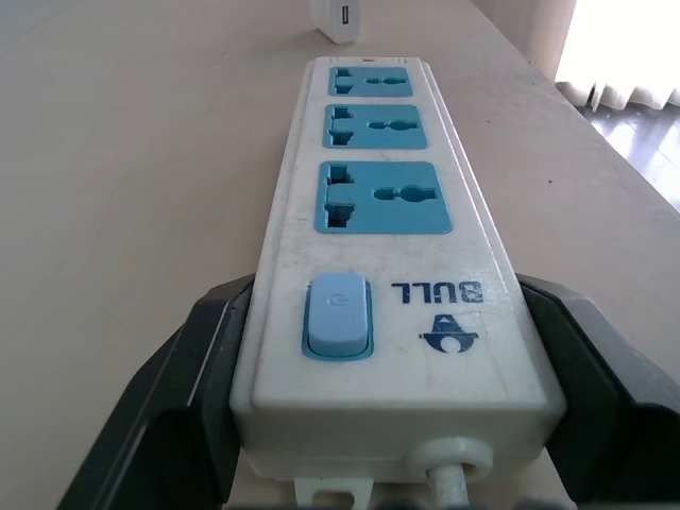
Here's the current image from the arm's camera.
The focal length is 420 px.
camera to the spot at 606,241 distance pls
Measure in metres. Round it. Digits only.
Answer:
0.15
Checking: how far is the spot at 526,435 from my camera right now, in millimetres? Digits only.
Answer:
72
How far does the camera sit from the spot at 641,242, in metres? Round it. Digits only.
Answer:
0.15
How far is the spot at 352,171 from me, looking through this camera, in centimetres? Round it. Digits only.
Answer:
12
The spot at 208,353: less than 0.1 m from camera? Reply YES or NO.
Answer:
YES
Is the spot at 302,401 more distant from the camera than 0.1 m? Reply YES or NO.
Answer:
NO
